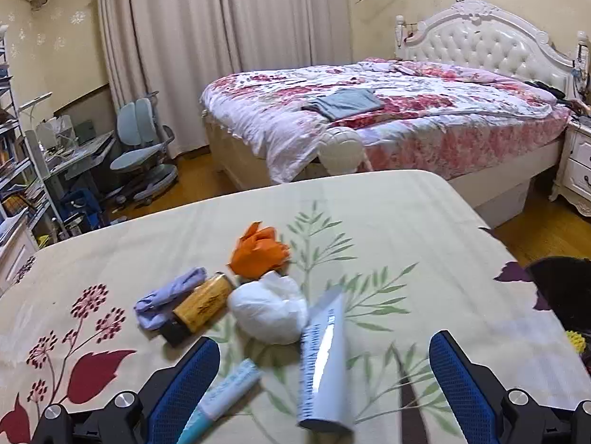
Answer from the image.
A straight line from the orange bag at (257, 254) to the white tissue at (270, 308) would be 5.4 centimeters long.
To grasp the white tissue at (270, 308), the gripper must open about 4.6 centimeters.
The camera is separated from the orange bag at (257, 254) by 21.5 centimeters.
The nearer to the camera, of the white tube pack at (323, 411) and the white tissue at (270, 308), is the white tube pack.
